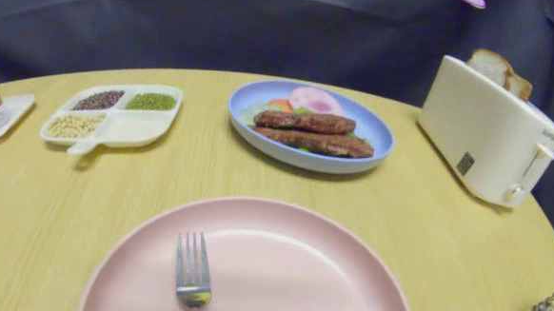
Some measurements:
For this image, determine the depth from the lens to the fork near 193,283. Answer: 16.6 cm from the camera.
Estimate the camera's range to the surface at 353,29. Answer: Its depth is about 62.1 cm.
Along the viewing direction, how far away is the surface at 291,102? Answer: Looks like 43.7 cm.
